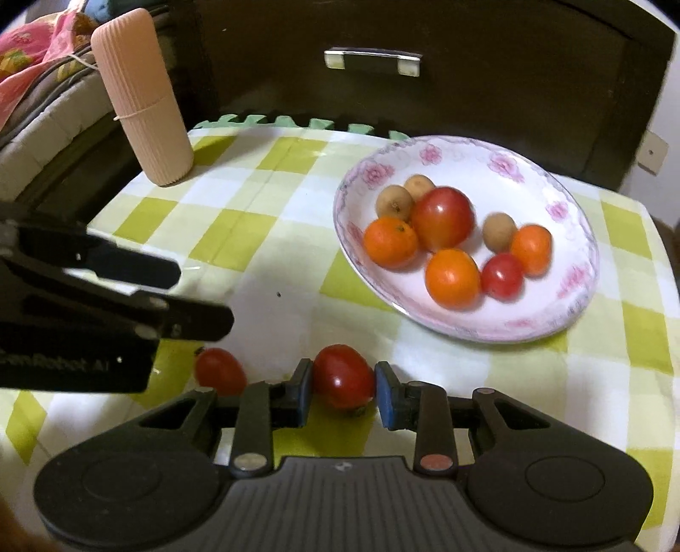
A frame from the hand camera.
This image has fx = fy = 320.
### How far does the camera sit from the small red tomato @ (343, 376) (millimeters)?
133 millimeters

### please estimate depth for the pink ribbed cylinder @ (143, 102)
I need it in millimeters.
198 millimeters

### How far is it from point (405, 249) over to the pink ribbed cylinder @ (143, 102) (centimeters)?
25.4 centimeters

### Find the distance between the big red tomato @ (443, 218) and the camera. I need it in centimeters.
17.7 centimeters

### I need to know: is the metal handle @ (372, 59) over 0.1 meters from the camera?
Yes

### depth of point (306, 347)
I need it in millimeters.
184 millimeters

